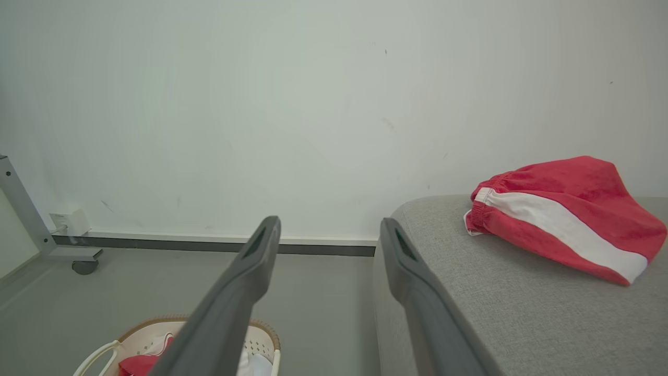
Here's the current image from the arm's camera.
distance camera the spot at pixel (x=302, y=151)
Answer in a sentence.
The distance from the camera to the spot at pixel (x=302, y=151) is 69.4 cm.
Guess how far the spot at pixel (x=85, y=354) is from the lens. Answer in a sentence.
The camera sees the spot at pixel (x=85, y=354) at a depth of 54.8 cm.
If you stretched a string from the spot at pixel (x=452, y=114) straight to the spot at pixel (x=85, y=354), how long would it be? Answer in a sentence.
In the real scene, the spot at pixel (x=452, y=114) and the spot at pixel (x=85, y=354) are separated by 103.2 cm, point to point.
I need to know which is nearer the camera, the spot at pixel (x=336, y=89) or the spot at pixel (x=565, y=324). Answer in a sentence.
Between the spot at pixel (x=565, y=324) and the spot at pixel (x=336, y=89), the nearer to the camera turns out to be the spot at pixel (x=565, y=324).
